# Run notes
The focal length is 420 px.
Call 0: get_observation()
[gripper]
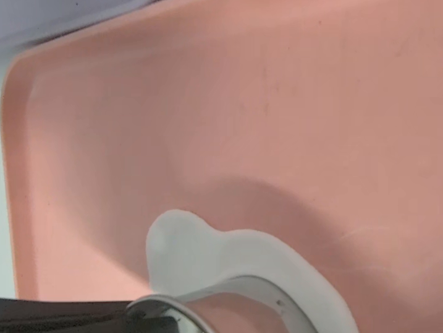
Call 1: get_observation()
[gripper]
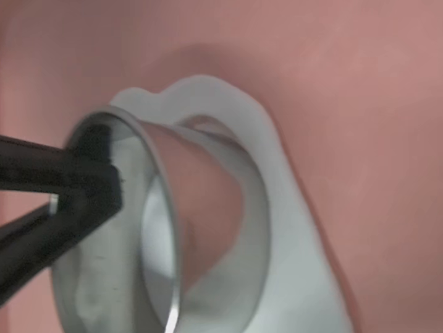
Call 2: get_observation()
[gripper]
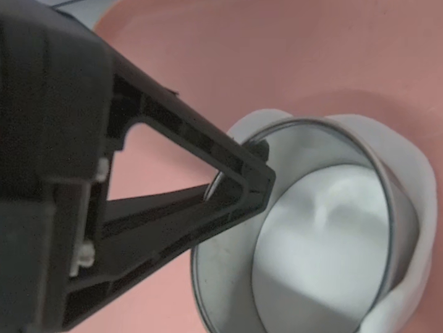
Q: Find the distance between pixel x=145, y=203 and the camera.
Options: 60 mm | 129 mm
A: 129 mm
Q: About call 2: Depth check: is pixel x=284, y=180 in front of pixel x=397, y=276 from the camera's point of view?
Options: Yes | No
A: No
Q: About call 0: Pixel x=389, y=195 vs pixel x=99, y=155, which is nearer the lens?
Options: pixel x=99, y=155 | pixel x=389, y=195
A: pixel x=389, y=195
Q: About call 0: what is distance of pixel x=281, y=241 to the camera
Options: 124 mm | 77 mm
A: 124 mm
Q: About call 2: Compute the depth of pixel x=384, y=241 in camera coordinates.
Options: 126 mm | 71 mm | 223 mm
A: 126 mm
